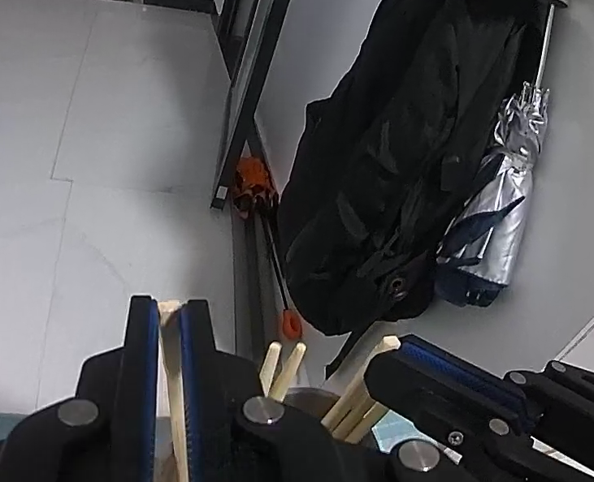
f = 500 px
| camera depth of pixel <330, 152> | 625 mm |
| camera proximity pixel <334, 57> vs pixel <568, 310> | Pixel <568, 310> |
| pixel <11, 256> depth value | 865 mm |
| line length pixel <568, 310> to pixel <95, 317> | 758 mm |
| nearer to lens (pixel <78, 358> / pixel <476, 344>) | Pixel <476, 344> |
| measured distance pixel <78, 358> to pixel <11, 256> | 267 mm |
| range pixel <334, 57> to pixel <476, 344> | 643 mm |
